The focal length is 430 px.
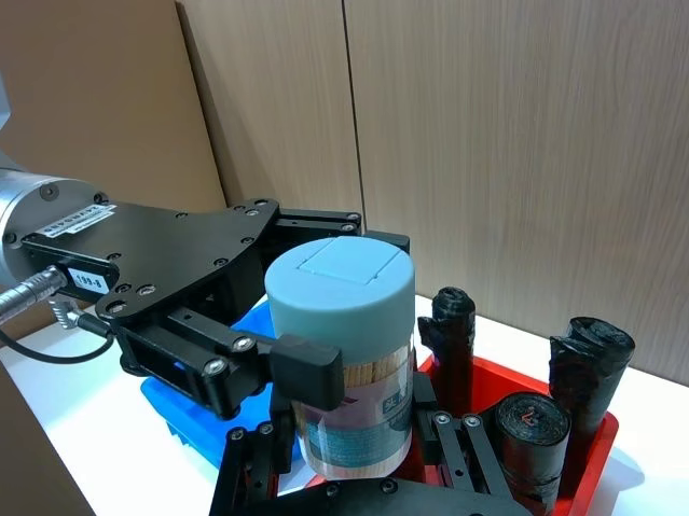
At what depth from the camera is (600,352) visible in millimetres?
313

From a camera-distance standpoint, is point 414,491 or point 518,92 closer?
point 414,491

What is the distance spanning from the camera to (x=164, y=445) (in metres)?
0.48

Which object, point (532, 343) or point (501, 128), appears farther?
point (532, 343)

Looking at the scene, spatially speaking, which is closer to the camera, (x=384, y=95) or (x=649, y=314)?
(x=649, y=314)

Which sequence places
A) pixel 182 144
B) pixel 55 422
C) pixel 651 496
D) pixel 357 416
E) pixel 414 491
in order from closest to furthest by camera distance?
pixel 414 491 < pixel 357 416 < pixel 651 496 < pixel 55 422 < pixel 182 144

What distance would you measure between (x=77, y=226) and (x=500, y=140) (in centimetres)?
45.6

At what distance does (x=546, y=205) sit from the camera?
1.628ft

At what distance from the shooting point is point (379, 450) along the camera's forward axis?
13.8 cm

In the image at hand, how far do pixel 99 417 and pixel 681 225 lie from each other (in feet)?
2.27

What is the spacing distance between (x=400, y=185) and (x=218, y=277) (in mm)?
512

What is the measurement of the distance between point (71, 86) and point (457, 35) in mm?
613

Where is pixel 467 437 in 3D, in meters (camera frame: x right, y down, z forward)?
(0.038, 0.056, 0.132)

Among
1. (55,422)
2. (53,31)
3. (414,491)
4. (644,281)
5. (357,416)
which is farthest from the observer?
(53,31)

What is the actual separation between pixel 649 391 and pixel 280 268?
1.734ft

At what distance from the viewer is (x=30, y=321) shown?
0.71 meters

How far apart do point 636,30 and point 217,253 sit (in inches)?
16.86

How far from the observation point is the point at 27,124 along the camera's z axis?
0.66 m

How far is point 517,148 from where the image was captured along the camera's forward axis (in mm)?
491

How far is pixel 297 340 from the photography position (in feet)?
0.36

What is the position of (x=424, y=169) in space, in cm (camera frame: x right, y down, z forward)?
(11.1, -12.3, 59.1)

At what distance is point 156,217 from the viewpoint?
0.18 metres

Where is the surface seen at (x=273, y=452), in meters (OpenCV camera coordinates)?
(-0.022, 0.061, 0.131)
